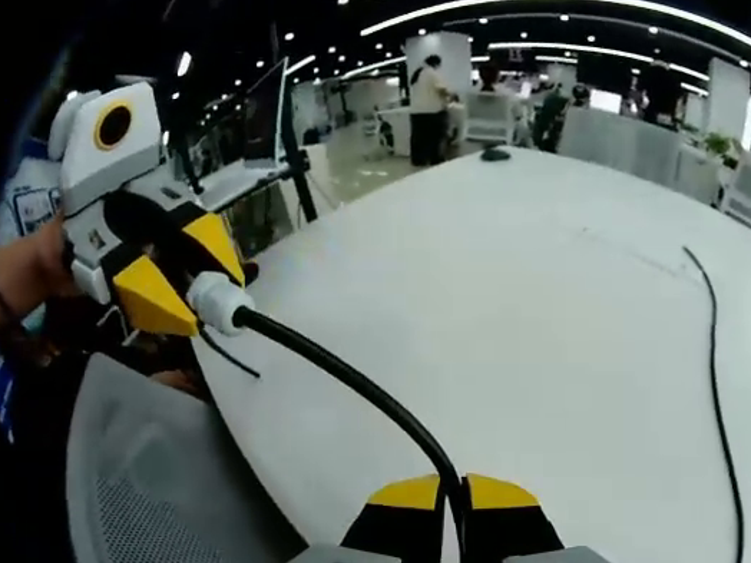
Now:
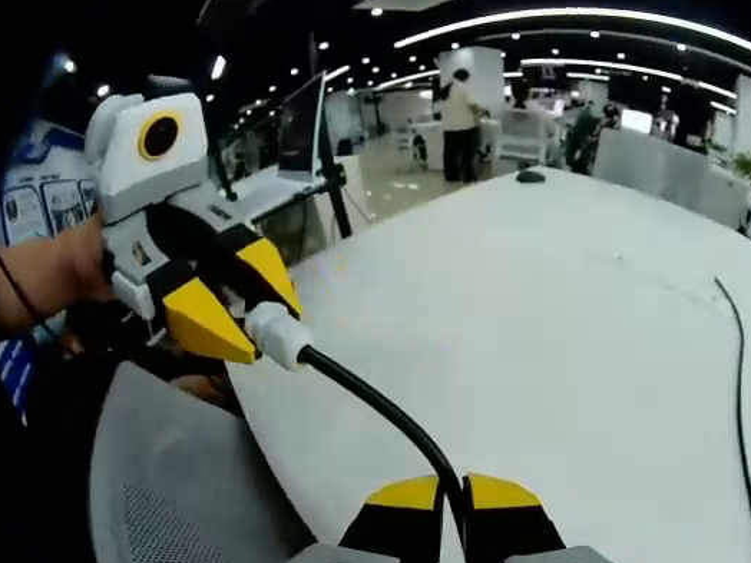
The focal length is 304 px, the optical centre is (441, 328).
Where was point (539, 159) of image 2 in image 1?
[506, 140]
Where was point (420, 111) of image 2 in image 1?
[387, 98]
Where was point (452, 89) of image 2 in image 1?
[421, 75]
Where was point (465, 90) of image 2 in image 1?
[434, 76]
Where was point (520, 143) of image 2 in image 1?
[487, 126]
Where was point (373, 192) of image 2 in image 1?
[341, 180]
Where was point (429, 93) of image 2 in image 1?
[395, 80]
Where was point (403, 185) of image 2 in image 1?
[371, 172]
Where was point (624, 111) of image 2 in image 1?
[593, 91]
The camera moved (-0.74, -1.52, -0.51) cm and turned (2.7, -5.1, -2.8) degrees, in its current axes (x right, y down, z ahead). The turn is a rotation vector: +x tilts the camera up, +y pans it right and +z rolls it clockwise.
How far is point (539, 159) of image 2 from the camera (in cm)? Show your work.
Match in image 1: (506, 140)
Lens distortion: too large to triangulate
Depth by eye ≈ 250.3 cm
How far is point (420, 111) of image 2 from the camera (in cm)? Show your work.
Match in image 1: (387, 98)
Lens distortion: too large to triangulate
Depth by eye ≈ 465.8 cm
